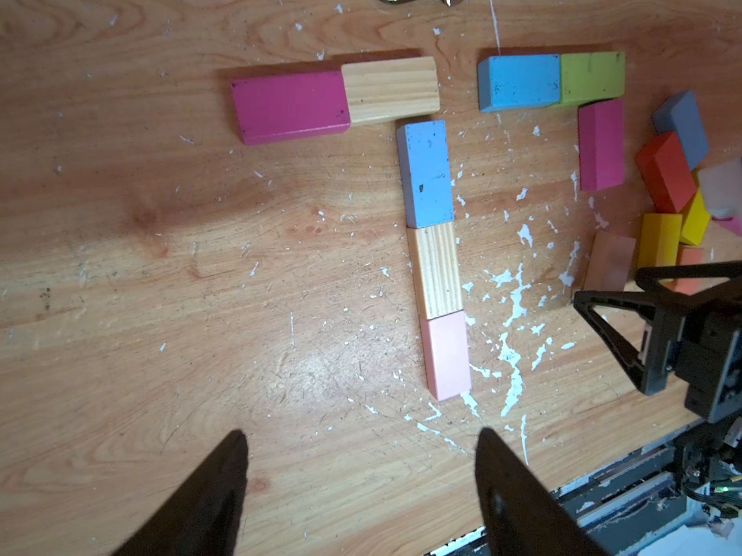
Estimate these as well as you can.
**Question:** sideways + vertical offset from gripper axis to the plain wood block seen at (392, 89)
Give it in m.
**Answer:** 0.018m right; 0.093m up

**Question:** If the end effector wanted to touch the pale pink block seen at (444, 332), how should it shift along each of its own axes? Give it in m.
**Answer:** 0.059m right; 0.049m down; 0.115m forward

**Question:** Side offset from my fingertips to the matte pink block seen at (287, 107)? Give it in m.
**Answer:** 0.040m left

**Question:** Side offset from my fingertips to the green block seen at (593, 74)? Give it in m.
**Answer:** 0.168m right

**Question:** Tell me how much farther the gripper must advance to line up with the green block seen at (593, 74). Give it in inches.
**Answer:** Approximately 7.8in

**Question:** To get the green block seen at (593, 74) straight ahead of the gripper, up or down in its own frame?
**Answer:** Up

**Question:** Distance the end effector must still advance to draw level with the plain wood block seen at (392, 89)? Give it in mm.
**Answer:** Approximately 147mm

